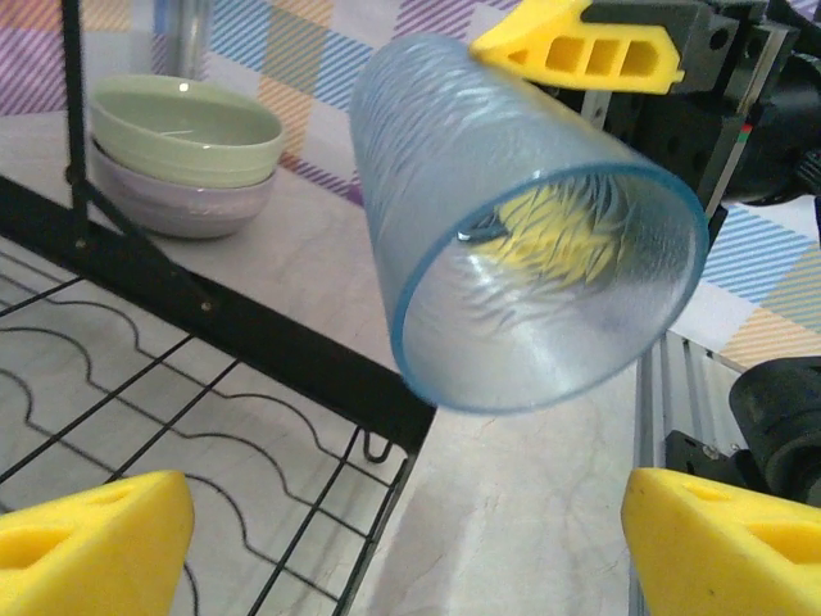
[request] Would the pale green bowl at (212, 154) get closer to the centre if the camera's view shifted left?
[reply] yes
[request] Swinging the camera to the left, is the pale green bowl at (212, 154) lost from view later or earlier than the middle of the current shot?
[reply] later
